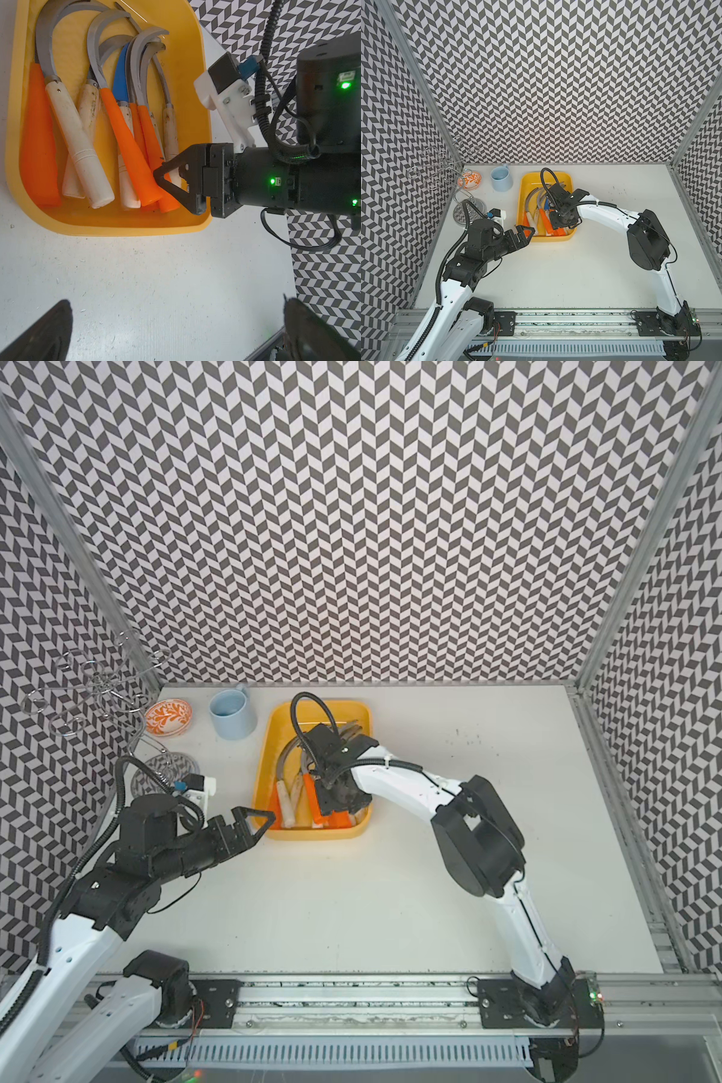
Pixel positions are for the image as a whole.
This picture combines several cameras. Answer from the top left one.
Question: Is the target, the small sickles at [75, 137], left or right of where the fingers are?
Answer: left

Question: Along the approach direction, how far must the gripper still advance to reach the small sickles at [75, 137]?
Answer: 5.8 in

